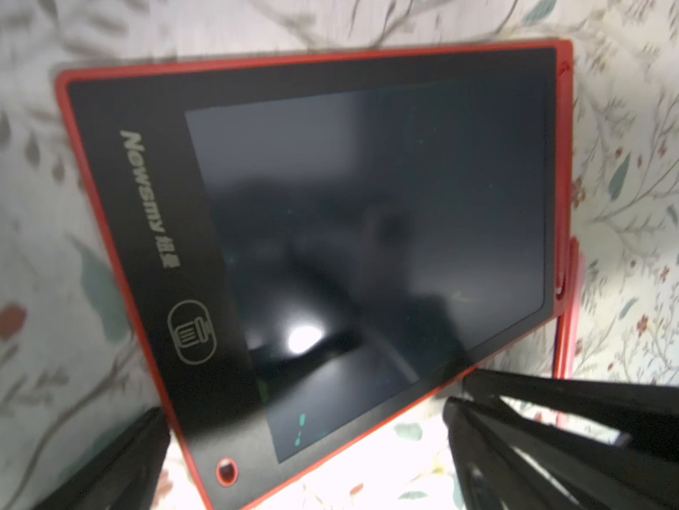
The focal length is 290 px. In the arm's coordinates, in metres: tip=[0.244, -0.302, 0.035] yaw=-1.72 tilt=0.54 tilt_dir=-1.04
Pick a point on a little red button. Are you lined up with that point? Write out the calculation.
Little red button: pixel (226, 471)
Going straight down, the gripper lands at: (291, 397)
Offset right in the picture ~ -0.024 m
Offset up in the picture ~ -0.020 m
Picture right, in the arm's axes = (cos(yaw), sin(yaw)) = (cos(-1.72), sin(-1.72)) = (-0.149, -0.989)
Picture up, in the arm's axes = (-sin(yaw), cos(yaw)) = (0.989, -0.149)
Move = offset right * picture right + offset up * picture up = -0.024 * (-0.149, -0.989) + (-0.020) * (0.989, -0.149) = (-0.016, 0.027) m
Goal = tip + move = (0.244, -0.302) + (-0.016, 0.027) = (0.228, -0.275) m
Length of the move = sqrt((-0.016)**2 + 0.027**2) = 0.031 m
Lined up (within 0.02 m)? 0.031 >= 0.02, so no
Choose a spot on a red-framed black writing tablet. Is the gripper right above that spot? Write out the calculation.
Red-framed black writing tablet: pixel (363, 201)
Going straight down, the gripper lands at: (291, 397)
Offset right in the picture ~ 0.030 m
Offset up in the picture ~ 0.067 m
Picture right, in the arm's axes = (cos(yaw), sin(yaw)) = (cos(-1.72), sin(-1.72)) = (-0.149, -0.989)
Picture up, in the arm's axes = (-sin(yaw), cos(yaw)) = (0.989, -0.149)
Move = offset right * picture right + offset up * picture up = 0.030 * (-0.149, -0.989) + 0.067 * (0.989, -0.149) = (0.062, -0.040) m
Goal = tip + move = (0.244, -0.302) + (0.062, -0.040) = (0.306, -0.342) m
Length of the move = sqrt(0.062**2 + (-0.040)**2) = 0.074 m
Lined up (within 0.02 m)? 0.074 >= 0.02, so no
